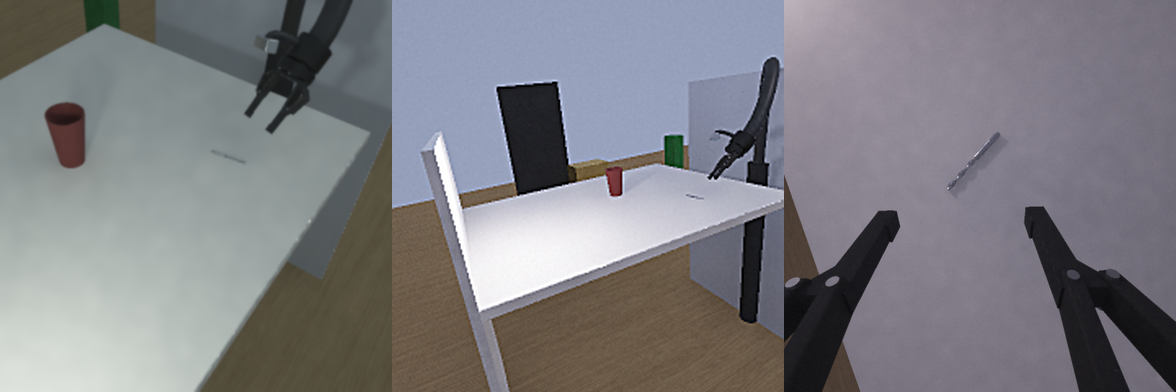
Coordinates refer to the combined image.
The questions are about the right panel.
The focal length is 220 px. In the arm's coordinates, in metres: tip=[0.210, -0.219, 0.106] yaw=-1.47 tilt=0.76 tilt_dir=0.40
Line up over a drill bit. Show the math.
Drill bit: at (975, 158)
Going straight down, the gripper lands at: (986, 223)
Gap right in the picture ~ -0.007 m
Gap up in the picture ~ 0.062 m
Picture right, in the arm's axes = (cos(yaw), sin(yaw)) = (cos(-1.47), sin(-1.47)) = (0.101, -0.995)
Picture up, in the arm's axes = (-sin(yaw), cos(yaw)) = (0.995, 0.101)
Move = gap right * picture right + gap up * picture up = -0.007 * (0.101, -0.995) + 0.062 * (0.995, 0.101) = (0.061, 0.013) m
Goal = tip + move = (0.210, -0.219) + (0.061, 0.013) = (0.271, -0.206) m
Length of the move = sqrt(0.061**2 + 0.013**2) = 0.062 m
Lined up before moving (within 0.02 m)? 0.062 >= 0.02, so no
